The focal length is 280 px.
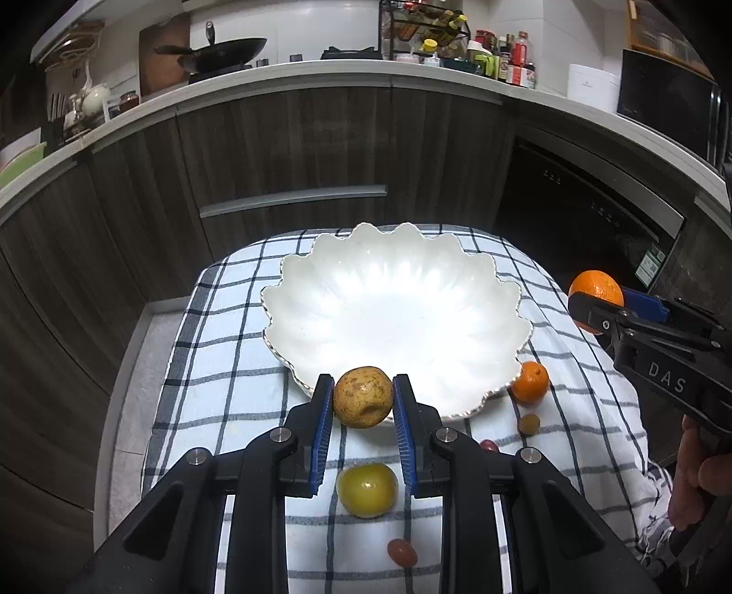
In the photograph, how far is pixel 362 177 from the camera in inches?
29.84

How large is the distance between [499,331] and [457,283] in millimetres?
95

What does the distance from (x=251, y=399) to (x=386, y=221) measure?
0.751 metres

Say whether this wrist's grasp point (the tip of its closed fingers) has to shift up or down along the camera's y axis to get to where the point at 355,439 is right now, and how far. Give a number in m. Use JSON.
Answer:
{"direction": "down", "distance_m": 0.084}

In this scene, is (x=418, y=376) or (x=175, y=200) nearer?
(x=418, y=376)

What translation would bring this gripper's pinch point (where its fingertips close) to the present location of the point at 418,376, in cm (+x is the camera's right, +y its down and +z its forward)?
(5.8, 3.2, 15.1)

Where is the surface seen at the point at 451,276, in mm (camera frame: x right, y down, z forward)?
(119, -47, 362)

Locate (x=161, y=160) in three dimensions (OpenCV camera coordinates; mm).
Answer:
(-579, -436, 568)

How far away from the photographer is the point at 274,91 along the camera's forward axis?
52.5 cm

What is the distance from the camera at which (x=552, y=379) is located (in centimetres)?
27.3

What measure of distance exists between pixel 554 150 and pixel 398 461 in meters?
0.782

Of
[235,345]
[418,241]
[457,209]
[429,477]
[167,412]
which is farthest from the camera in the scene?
[457,209]

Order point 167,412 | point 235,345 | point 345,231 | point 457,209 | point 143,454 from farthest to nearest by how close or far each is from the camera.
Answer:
point 457,209 > point 143,454 > point 345,231 > point 235,345 > point 167,412

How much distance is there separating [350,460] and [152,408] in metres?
0.857

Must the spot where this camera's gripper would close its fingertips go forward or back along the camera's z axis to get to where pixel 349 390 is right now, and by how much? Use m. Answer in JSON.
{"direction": "back", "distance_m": 0.024}

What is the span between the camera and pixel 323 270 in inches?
13.98

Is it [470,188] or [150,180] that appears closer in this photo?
[150,180]

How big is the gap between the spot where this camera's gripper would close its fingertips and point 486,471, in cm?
8.1

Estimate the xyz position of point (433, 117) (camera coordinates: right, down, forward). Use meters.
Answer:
(0.199, -0.549, 0.642)

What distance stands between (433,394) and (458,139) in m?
0.771

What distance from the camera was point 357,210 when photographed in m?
0.832

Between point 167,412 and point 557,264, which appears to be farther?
point 557,264

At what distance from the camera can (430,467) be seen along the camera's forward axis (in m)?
0.064

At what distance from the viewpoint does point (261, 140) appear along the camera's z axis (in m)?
0.621

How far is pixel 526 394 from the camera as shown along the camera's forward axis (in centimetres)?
24.5

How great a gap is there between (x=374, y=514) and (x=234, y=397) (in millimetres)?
180

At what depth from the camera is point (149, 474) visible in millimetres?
182
